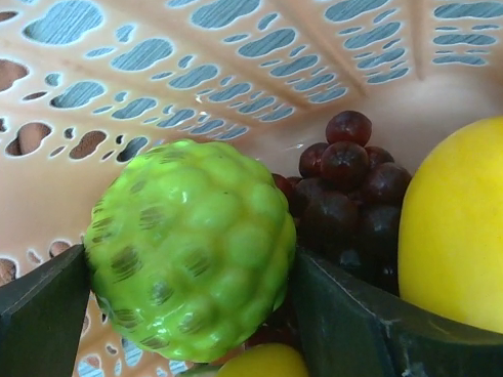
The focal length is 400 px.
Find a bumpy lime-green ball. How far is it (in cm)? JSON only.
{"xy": [193, 248], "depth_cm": 11.2}
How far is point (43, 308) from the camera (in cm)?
10.2
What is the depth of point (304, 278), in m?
0.128
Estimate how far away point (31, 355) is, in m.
0.094
